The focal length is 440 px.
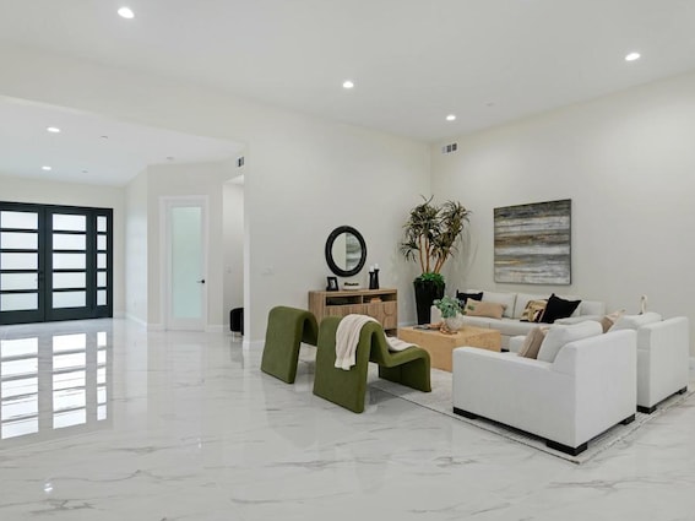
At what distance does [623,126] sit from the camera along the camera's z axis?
18.5ft

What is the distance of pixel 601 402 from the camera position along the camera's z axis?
9.96 feet

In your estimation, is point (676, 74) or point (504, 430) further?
point (676, 74)

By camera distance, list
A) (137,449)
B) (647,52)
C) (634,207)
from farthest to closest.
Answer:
(634,207) → (647,52) → (137,449)

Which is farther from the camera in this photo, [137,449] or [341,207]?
[341,207]

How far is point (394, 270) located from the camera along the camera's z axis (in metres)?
7.58

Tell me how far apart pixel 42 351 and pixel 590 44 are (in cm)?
757

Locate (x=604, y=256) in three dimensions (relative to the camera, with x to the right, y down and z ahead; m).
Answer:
(3.32, -0.05, 5.81)

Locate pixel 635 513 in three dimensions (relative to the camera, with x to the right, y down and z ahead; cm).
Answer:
(142, 125, 223)

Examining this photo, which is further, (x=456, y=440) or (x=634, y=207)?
(x=634, y=207)

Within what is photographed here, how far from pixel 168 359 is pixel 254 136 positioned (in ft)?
10.2

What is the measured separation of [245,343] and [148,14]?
3964mm

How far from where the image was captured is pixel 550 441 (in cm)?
293

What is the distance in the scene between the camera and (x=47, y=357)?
5.56 m

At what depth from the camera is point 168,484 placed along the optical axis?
2420 mm

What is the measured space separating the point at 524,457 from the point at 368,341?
53.5 inches

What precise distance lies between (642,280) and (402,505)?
186 inches

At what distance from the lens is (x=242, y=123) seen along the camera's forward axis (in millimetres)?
5817

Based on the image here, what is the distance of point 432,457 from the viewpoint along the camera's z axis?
2.81 meters

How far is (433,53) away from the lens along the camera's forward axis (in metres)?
4.63

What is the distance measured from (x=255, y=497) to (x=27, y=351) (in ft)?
17.5

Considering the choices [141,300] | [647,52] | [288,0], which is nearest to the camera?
[288,0]

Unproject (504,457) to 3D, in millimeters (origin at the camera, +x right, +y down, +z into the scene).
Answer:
(985, 1242, 2815)
